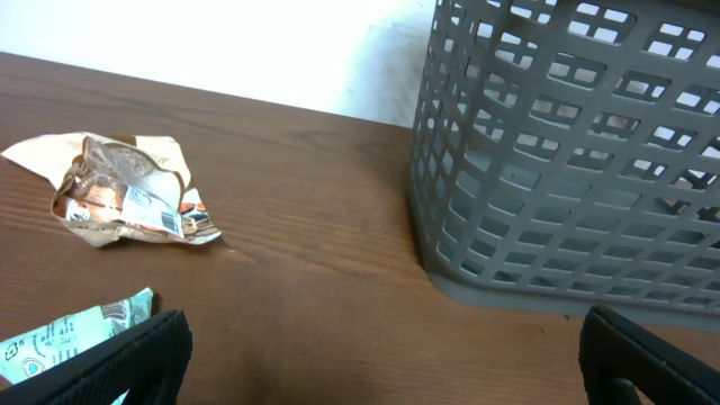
The point at [387, 232] lies at roughly 39 centimetres from the camera.
In the real scene, the point at [329, 352] and the point at [387, 232] are separated by 16 centimetres, point to point.
When the point at [329, 352] and the point at [215, 262] are compared by camera distance, the farther is the point at [215, 262].
The point at [359, 72] appears at a camera distance of 58 centimetres.
From the lens, the point at [182, 50] is about 55 centimetres away.
The scene depth at the point at [106, 179] is 29 centimetres.
The range from the camera to the point at [325, 235] is 36 centimetres.
